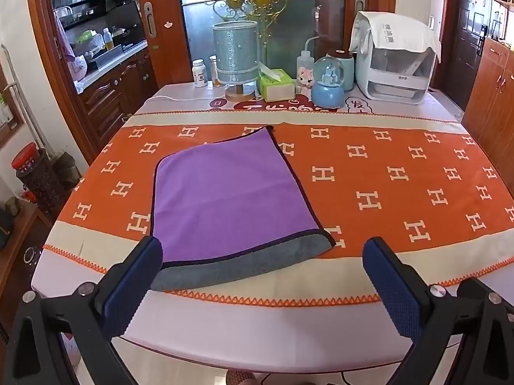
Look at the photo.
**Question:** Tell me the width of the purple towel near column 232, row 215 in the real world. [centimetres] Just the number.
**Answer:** 29

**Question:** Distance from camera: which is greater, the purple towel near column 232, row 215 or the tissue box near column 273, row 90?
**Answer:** tissue box

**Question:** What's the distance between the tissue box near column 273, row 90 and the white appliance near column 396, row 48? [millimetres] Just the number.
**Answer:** 408

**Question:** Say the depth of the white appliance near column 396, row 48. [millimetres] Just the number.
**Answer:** 554

